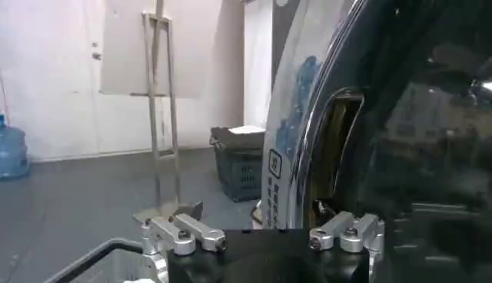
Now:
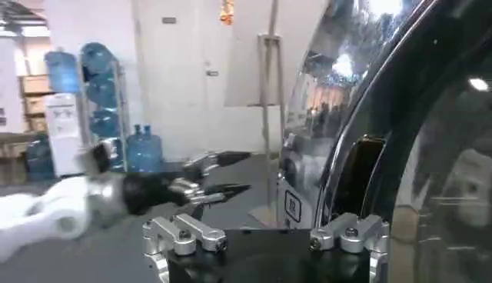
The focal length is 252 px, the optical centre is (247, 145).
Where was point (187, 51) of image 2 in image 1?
[64, 26]
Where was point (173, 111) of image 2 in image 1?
[45, 99]
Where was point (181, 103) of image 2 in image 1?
[57, 89]
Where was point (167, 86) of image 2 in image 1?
[36, 67]
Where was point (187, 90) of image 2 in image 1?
[65, 74]
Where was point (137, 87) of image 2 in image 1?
out of view
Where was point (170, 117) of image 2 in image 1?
[41, 105]
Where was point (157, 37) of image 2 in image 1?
out of view
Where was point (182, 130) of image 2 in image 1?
[60, 122]
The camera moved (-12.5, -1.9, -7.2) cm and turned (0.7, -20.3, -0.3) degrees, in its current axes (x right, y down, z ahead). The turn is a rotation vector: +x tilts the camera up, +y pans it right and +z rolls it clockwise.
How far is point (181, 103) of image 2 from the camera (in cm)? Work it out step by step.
Same point in image 1: (57, 89)
Lens distortion: small
Corrected for the turn = (57, 89) rotated by (-0.7, 20.3, 0.3) degrees = (172, 101)
Disparity in x = 172 - 181 = -9 px, too small to triangulate
Depth: about 332.2 cm
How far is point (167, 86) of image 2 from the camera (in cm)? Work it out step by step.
Same point in image 1: (36, 67)
Lens distortion: small
Corrected for the turn = (36, 67) rotated by (-0.7, 20.3, 0.3) degrees = (158, 84)
Disparity in x = 158 - 167 = -9 px, too small to triangulate
Depth: about 327.6 cm
